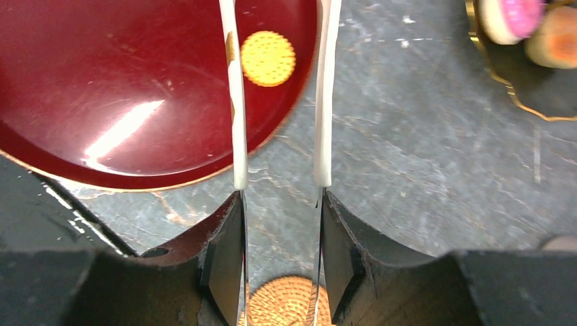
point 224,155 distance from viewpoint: 26.5 cm
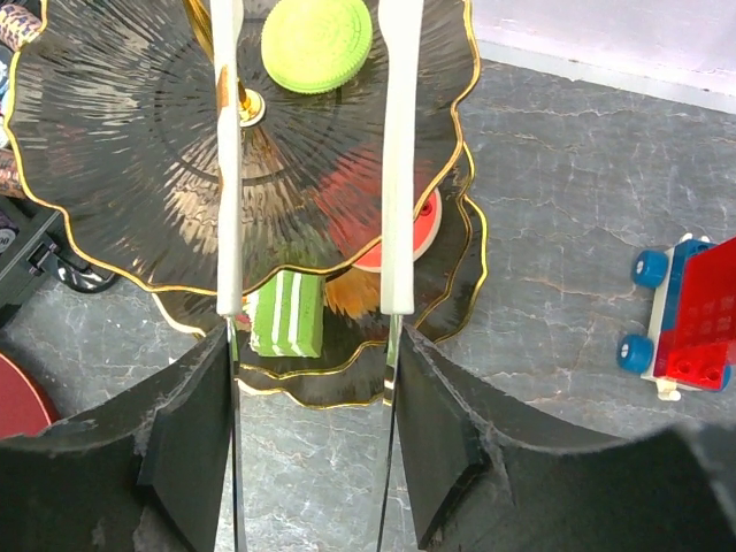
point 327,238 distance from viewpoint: 16.8 cm
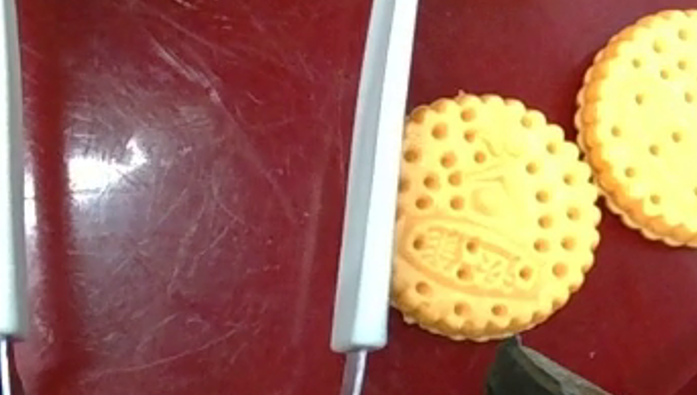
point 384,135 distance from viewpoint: 13.8 cm
